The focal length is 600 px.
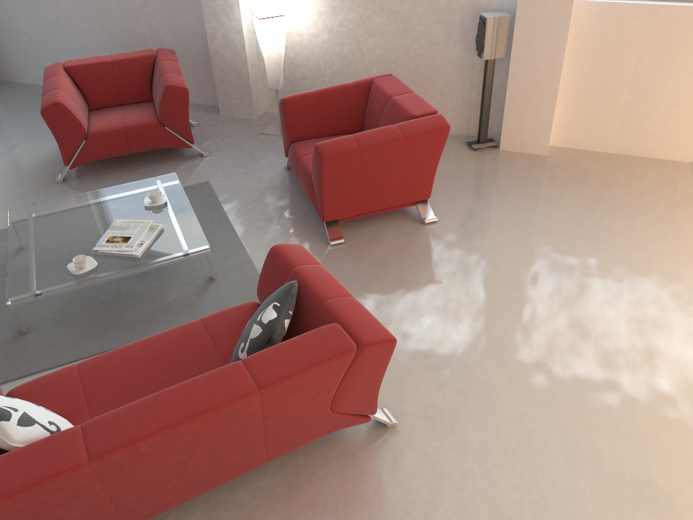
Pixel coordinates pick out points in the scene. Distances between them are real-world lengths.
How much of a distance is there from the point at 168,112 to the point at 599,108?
3.57 metres

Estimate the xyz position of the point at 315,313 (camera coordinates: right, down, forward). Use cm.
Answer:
(-13, 23, 260)

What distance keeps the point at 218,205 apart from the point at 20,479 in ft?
9.72

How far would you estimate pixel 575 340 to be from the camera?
3.33 metres

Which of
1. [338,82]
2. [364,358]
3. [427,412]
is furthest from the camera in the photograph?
[338,82]

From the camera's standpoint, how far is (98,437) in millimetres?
2018

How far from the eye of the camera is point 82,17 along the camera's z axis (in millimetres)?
6271

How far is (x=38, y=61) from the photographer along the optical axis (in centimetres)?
684

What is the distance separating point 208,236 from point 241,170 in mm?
999

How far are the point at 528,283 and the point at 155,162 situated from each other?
337cm

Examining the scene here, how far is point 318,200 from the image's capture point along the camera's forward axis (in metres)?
4.09

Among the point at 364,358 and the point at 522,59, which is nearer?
the point at 364,358

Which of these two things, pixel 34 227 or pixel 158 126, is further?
pixel 158 126

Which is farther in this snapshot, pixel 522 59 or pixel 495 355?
pixel 522 59

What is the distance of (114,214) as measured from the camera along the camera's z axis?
404cm

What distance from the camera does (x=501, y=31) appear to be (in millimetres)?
4667

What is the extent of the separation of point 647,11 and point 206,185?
3601 mm

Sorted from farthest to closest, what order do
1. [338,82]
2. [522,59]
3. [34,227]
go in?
1. [338,82]
2. [522,59]
3. [34,227]

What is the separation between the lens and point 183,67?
243 inches

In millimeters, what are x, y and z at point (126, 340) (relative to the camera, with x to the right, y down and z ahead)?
(-1263, 465, 3452)

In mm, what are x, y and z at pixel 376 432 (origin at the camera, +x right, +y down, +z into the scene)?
(144, 829, 2877)

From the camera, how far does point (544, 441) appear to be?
110 inches

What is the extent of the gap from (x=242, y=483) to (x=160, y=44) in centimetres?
490
